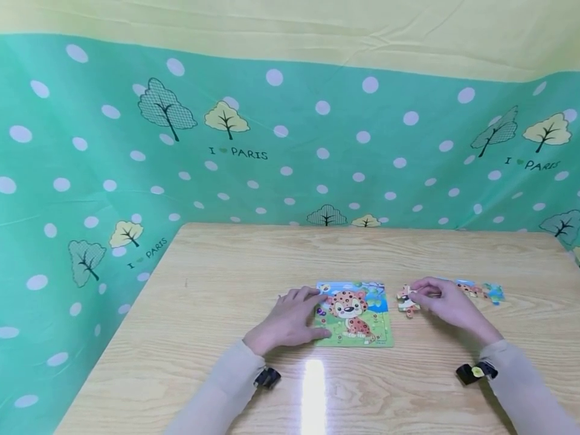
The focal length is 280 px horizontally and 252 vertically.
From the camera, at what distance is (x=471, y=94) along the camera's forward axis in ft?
1.396

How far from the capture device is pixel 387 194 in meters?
0.623

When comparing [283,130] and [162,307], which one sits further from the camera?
[162,307]

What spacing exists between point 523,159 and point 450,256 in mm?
283

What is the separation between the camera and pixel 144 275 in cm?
74.0

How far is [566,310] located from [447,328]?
265 millimetres

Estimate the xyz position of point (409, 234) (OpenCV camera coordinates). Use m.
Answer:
(0.315, 0.048, 0.710)

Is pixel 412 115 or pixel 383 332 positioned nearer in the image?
pixel 412 115

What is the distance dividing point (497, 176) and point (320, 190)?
0.398 meters

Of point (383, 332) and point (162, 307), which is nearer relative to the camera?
point (383, 332)

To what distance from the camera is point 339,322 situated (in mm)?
547

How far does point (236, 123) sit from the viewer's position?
1.732ft

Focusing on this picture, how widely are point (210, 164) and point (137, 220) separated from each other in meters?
0.238

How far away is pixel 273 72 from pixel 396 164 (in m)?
0.292

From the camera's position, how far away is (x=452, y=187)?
0.599 m

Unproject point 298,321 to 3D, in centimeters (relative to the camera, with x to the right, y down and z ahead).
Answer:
(1.5, 19.7, 48.5)

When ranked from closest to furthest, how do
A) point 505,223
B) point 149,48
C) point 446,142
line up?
1. point 149,48
2. point 446,142
3. point 505,223

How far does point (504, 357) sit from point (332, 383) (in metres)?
0.272

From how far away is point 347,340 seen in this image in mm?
518

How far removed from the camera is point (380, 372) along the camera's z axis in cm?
47.4

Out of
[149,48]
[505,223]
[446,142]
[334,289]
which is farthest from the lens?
[505,223]

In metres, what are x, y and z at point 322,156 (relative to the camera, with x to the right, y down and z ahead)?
(0.066, -0.138, 0.569)

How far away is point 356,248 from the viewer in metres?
0.693
